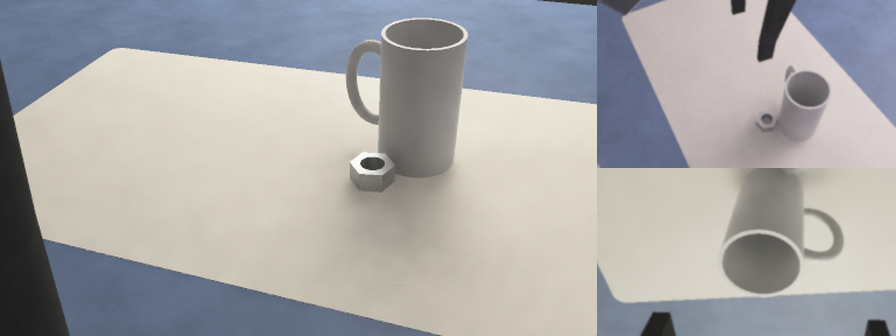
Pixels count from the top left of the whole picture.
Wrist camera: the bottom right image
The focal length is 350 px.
**how far behind the point at (661, 177), depth-wise, is the point at (661, 261), in centimeters? Leave out the unit.**
6.9

**depth of the mug at (768, 254)
Measure in centimeters. Leave out the unit.**
33.3

**Tell me how far into the scene the point at (757, 261) sits, measured from the camera. Measure in centimeters. Leave out the unit.**
32.4

**I want to know how far the point at (867, 227) is from the camera. Measure in centimeters. Leave out the unit.**
37.1

**Which sits closer to the camera, the point at (789, 184) or the point at (685, 183), in this frame?**
point at (789, 184)

